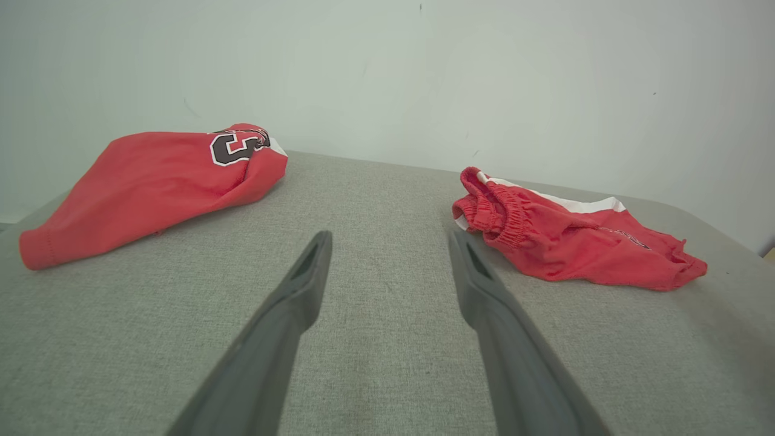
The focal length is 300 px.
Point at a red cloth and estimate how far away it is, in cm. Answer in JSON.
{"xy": [566, 240], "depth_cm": 28.1}
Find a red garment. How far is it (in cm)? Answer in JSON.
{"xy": [165, 176], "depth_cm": 26.0}
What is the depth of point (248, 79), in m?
0.511
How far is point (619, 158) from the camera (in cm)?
68.2
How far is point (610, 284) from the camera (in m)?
0.284
